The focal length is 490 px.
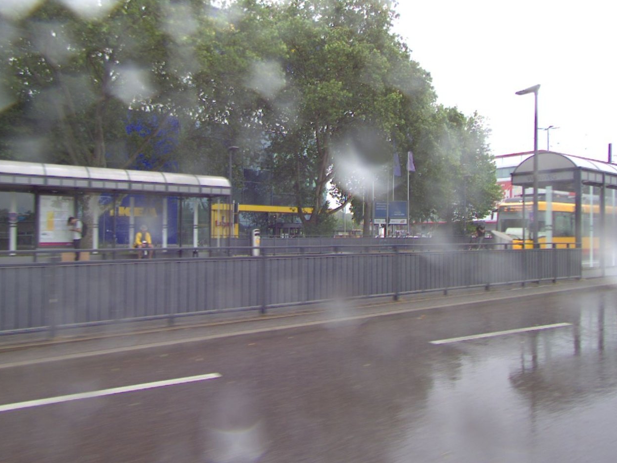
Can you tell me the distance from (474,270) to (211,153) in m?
25.4

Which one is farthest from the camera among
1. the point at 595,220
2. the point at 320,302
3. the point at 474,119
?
the point at 474,119

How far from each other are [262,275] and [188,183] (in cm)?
1181

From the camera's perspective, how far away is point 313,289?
760 centimetres

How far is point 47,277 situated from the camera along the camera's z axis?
5133mm

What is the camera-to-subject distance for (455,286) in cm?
1008

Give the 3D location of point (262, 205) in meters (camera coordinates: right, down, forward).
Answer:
(-6.36, -3.38, 65.60)

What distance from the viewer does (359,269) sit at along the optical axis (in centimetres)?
827

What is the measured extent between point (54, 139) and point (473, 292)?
23575 mm

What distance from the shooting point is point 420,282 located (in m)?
9.23

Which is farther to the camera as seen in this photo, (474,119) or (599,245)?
(474,119)

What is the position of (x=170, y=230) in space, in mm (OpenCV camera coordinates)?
(-16847, -114, 57803)

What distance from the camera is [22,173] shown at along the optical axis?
47.0 feet

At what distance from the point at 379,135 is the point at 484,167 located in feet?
104

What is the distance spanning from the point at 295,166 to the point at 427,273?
32205 millimetres

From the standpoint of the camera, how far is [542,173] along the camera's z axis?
14.0m

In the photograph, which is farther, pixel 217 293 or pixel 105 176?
pixel 105 176

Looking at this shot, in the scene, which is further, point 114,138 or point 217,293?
point 114,138

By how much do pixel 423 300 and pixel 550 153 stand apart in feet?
25.2

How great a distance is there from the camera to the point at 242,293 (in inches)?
267

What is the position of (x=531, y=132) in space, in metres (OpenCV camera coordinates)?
(5.33, -2.30, 12.21)

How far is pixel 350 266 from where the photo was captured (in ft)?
26.6

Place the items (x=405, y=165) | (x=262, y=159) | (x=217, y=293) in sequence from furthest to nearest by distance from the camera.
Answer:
1. (x=405, y=165)
2. (x=262, y=159)
3. (x=217, y=293)
